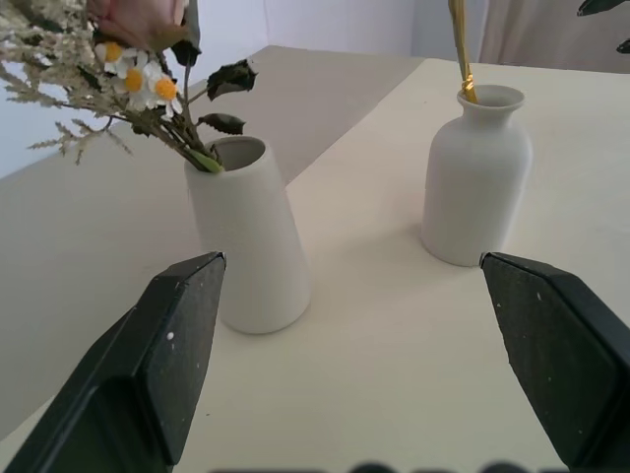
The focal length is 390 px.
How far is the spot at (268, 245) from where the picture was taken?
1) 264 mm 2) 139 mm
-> 1)
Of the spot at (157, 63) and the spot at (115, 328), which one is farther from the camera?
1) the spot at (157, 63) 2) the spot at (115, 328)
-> 1)
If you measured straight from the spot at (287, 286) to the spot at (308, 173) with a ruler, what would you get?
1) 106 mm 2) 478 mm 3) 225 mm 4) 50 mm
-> 3)
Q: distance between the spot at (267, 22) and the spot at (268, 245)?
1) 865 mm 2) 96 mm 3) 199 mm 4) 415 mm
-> 1)
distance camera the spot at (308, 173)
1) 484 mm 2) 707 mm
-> 1)
